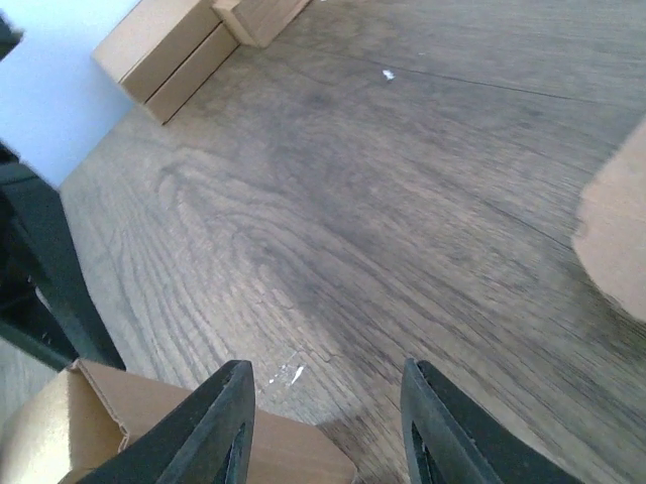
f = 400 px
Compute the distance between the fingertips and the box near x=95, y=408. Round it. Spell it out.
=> six centimetres
